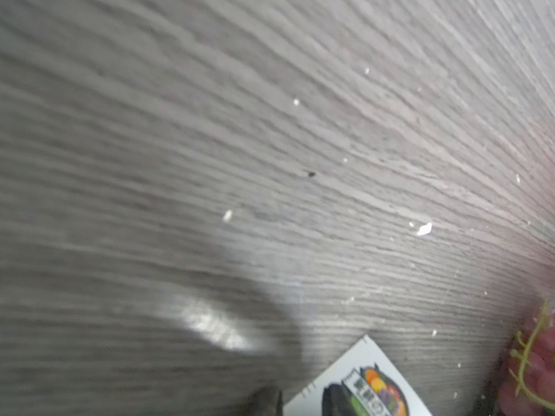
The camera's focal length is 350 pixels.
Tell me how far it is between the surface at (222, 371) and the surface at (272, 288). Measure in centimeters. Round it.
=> 2 cm.
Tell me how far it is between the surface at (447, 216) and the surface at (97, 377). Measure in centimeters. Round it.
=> 10 cm.
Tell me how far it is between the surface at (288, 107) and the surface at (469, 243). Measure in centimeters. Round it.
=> 9 cm.
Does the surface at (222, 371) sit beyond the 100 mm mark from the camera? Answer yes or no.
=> No.
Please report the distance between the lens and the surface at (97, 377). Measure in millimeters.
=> 65 mm.
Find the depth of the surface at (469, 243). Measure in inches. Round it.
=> 5 in.
